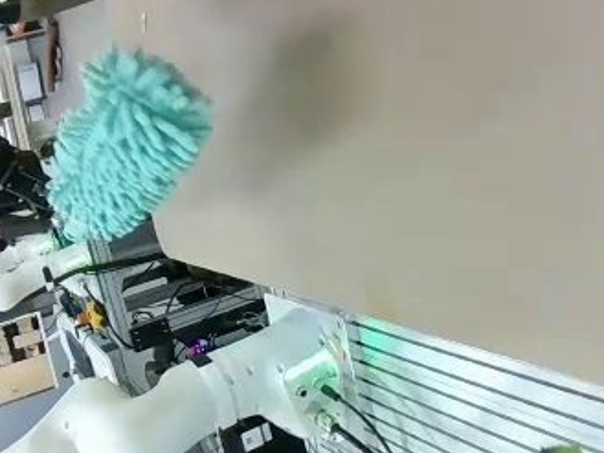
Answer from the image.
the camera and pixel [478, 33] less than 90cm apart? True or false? true
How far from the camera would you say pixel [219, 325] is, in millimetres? 2888mm
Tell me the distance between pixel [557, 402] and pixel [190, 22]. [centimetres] 59.2cm
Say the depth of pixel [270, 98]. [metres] 0.653m
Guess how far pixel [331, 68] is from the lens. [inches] 21.8in
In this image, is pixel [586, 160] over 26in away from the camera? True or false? false
